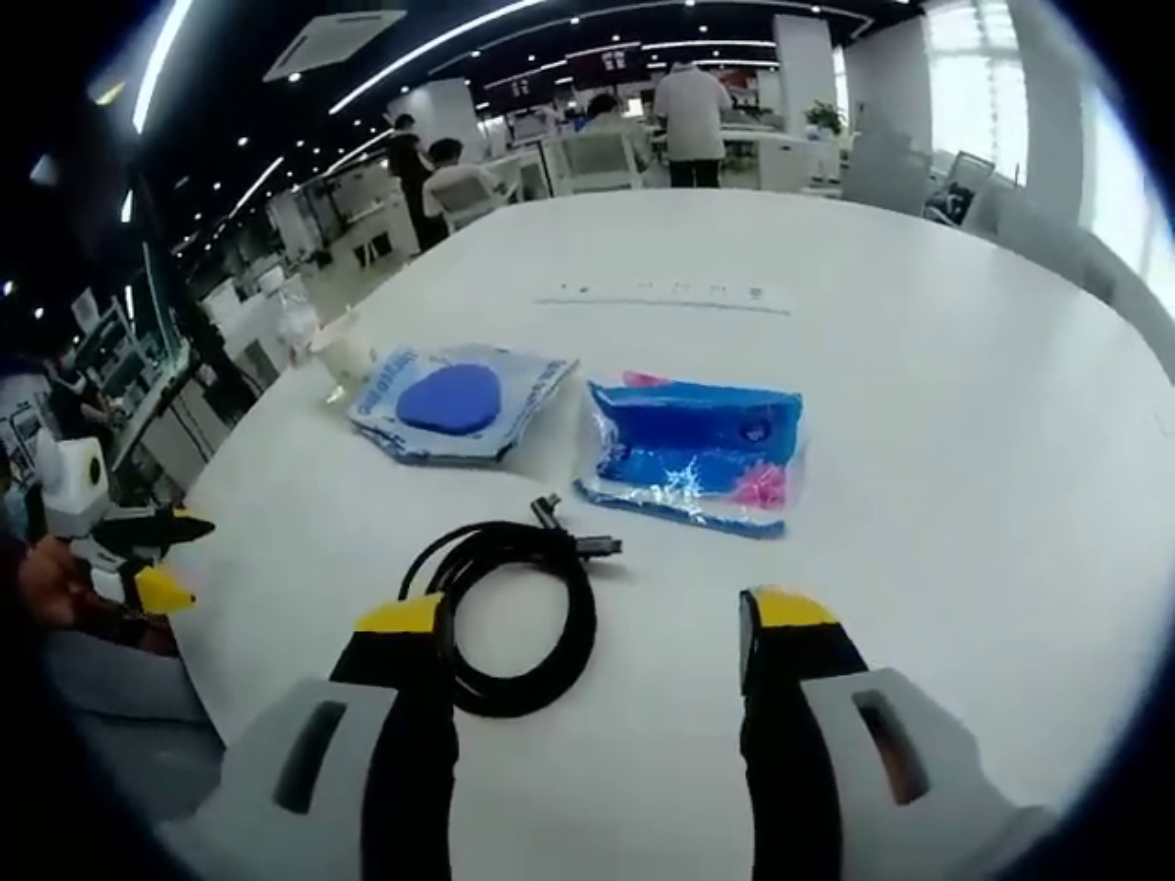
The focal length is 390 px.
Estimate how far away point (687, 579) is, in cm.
18.7
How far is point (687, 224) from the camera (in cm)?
56.5
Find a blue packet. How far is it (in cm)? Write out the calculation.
Position in the image: (698, 452)
Edge pixels: (679, 519), (699, 383)
Apparent size = √((699 − 679)² + (519 − 383)²) = 137 px
Physical size ≈ 8.0 cm
Depth = focal length × physical size / apparent size = 390 × 8.0 / 137 = 22.8 cm
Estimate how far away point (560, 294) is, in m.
0.443
